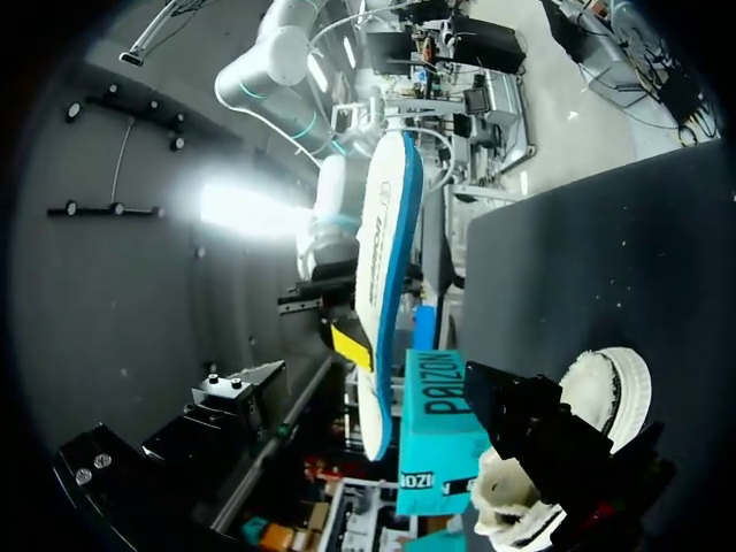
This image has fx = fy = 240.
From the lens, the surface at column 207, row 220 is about 147.6 cm away.
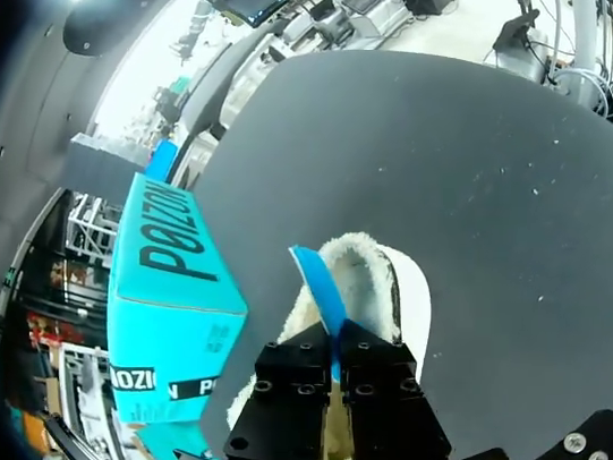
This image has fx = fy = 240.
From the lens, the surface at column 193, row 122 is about 96.3 cm away.
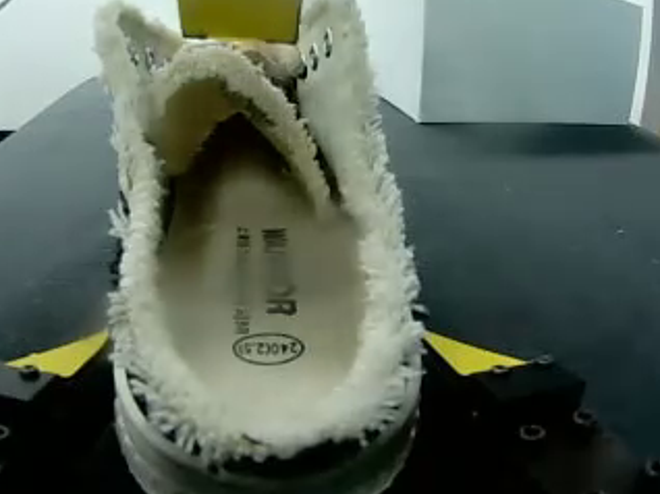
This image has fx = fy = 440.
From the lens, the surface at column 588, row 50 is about 35.2 cm away.
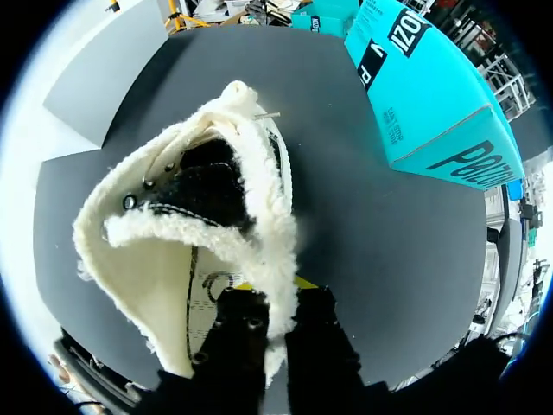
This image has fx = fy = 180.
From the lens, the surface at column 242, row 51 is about 20.9 cm away.
